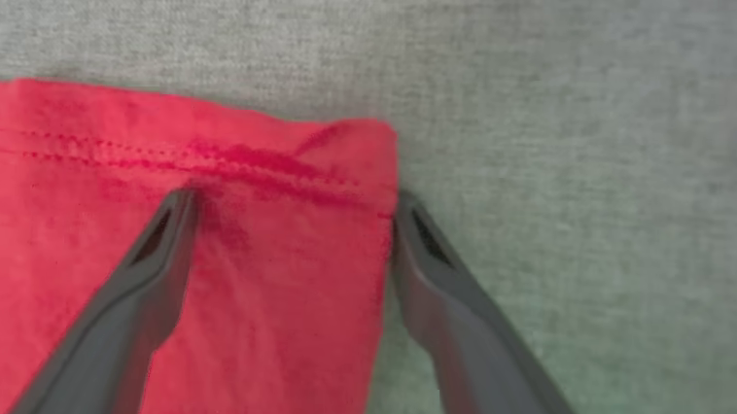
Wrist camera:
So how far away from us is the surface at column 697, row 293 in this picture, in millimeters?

99 millimeters.

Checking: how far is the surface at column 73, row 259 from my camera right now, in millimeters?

99 millimeters.

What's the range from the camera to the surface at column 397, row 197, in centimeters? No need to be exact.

10 centimeters.

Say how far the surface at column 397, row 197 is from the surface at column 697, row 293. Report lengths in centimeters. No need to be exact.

6 centimeters.

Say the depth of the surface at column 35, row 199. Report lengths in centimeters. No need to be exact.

10 centimeters.

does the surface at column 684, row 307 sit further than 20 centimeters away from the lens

Nope.

